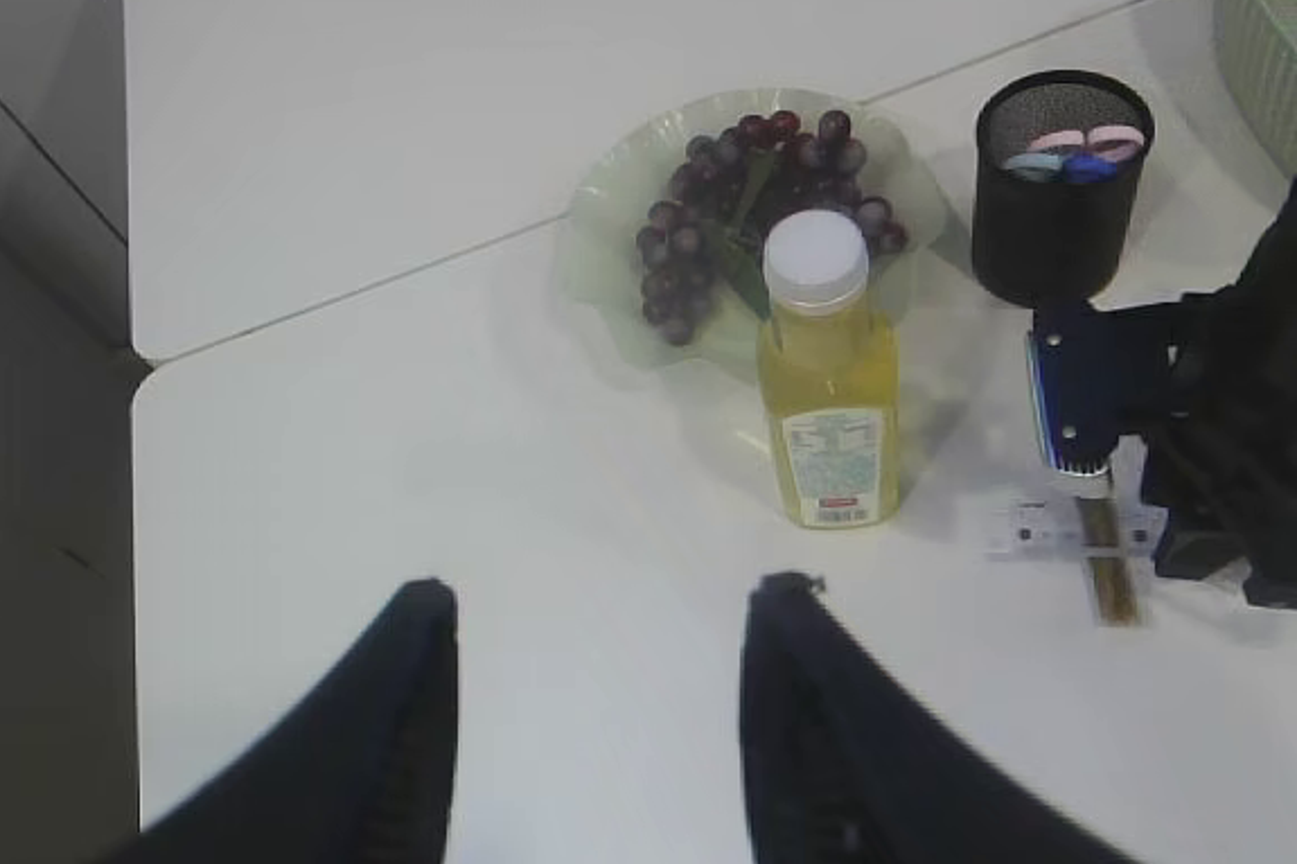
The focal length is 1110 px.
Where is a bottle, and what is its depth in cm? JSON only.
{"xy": [828, 348], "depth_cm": 45.9}
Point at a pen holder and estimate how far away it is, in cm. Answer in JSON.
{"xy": [1050, 240], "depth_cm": 57.9}
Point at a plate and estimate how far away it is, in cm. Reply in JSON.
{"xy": [603, 274], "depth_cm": 67.3}
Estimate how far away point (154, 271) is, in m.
0.817
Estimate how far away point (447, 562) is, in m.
0.628
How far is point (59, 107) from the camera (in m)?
1.277
